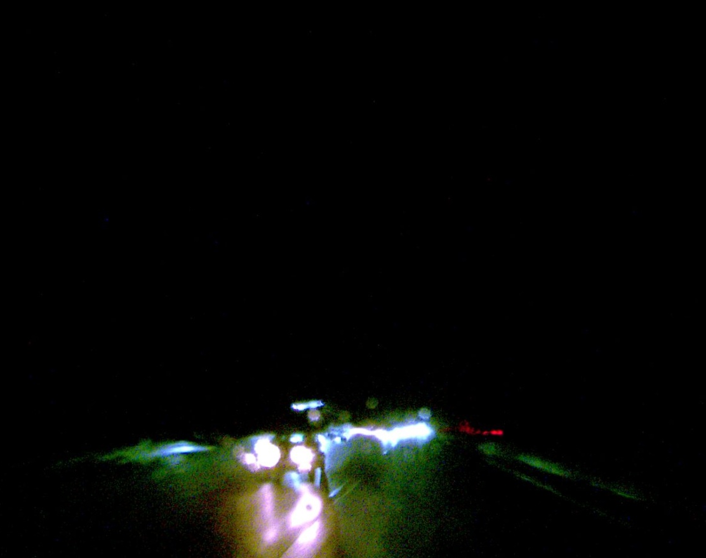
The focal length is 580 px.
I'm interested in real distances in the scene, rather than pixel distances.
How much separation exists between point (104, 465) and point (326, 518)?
21.1 m

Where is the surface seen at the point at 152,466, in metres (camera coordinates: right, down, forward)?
(-9.70, 8.82, 27.37)

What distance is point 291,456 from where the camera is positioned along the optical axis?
17.6 metres

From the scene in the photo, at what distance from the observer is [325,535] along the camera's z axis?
27.1 feet

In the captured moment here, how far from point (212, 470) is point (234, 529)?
49.4ft

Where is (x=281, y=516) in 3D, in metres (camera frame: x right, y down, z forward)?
(-1.43, 4.43, 10.52)

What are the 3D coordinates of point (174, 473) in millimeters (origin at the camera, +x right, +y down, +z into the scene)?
(-7120, 7526, 22444)

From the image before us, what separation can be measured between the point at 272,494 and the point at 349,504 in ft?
9.54

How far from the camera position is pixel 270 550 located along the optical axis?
746 cm

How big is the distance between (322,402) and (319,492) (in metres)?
29.2

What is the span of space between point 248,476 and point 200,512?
8573 millimetres

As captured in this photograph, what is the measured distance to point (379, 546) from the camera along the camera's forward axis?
7.33 m

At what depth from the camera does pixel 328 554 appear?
23.0 feet

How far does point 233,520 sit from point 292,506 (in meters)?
1.89

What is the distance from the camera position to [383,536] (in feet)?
26.6

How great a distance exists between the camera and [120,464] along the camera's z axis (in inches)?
984

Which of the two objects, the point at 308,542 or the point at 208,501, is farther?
the point at 208,501

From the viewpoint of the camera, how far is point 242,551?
7.45 metres

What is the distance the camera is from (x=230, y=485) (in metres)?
16.5
